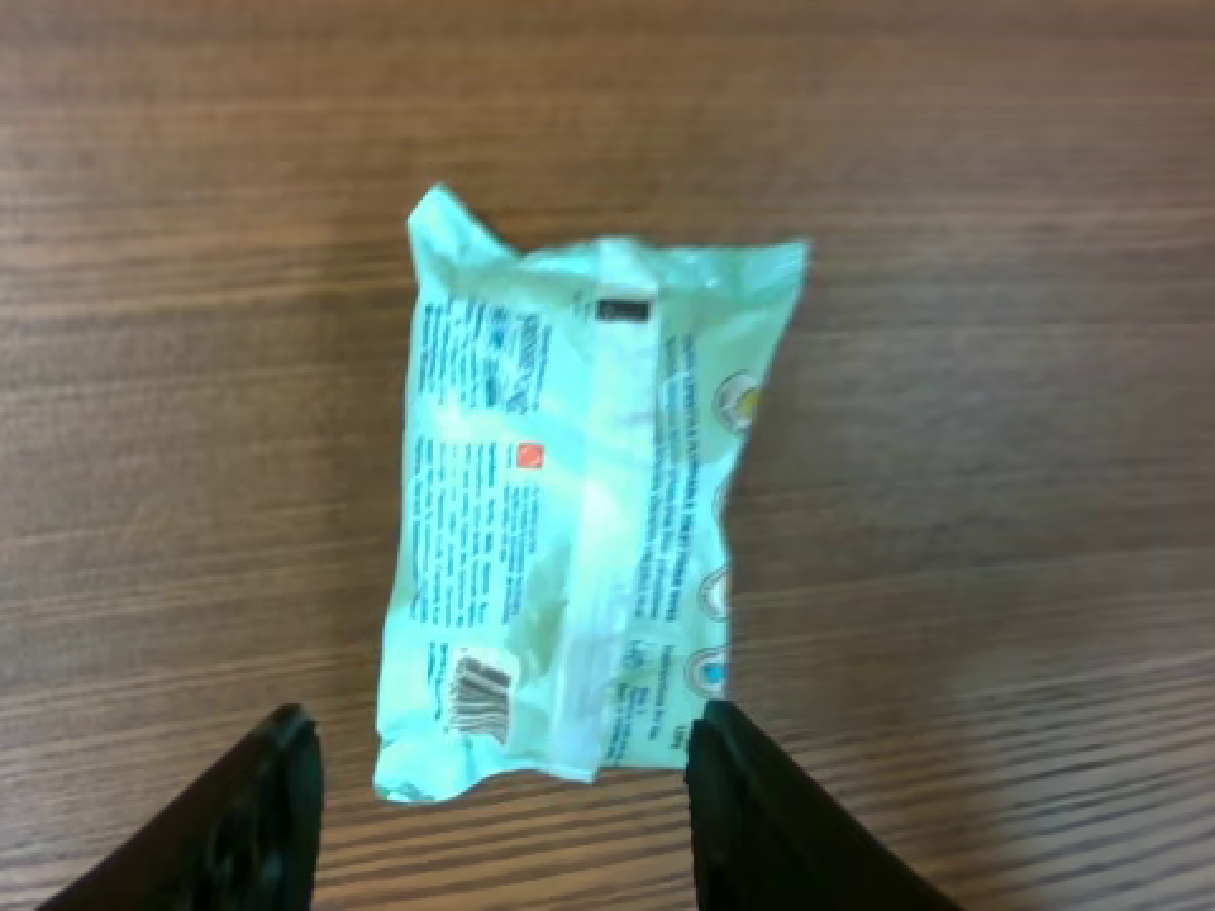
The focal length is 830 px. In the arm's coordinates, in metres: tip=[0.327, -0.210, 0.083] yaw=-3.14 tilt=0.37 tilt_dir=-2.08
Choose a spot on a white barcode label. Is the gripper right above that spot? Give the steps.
White barcode label: at (484, 666)
Where the gripper would land: (449, 605)
Error right in the image ≈ 0.006 m
Error up in the image ≈ -0.011 m
Image right, in the arm's axes = (cos(yaw), sin(yaw)) = (cos(-3.14), sin(-3.14)) = (-1.000, -0.002)
Image up, in the arm's axes = (-sin(yaw), cos(yaw)) = (0.002, -1.000)
Move = error right × image right + error up × image up = 0.006 × (-1.000, -0.002) + (-0.011) × (0.002, -1.000) = (-0.006, 0.011) m
Goal = tip + move = (0.327, -0.210) + (-0.006, 0.011) = (0.321, -0.199) m
Distance to move = √((-0.006)² + 0.011²) = 0.013 m
Lined up (within 0.02 m)? 0.013 < 0.02, so yes
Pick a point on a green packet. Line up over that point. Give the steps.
Green packet: at (596, 342)
Where the gripper would land: (449, 605)
Error right in the image ≈ 0.025 m
Error up in the image ≈ 0.047 m
Image right, in the arm's axes = (cos(yaw), sin(yaw)) = (cos(-3.14), sin(-3.14)) = (-1.000, -0.002)
Image up, in the arm's axes = (-sin(yaw), cos(yaw)) = (0.002, -1.000)
Move = error right × image right + error up × image up = 0.025 × (-1.000, -0.002) + 0.047 × (0.002, -1.000) = (-0.025, -0.047) m
Goal = tip + move = (0.327, -0.210) + (-0.025, -0.047) = (0.302, -0.257) m
Distance to move = √((-0.025)² + (-0.047)²) = 0.053 m
Lined up before moving (within 0.02 m)? 0.053 ≥ 0.02, so no
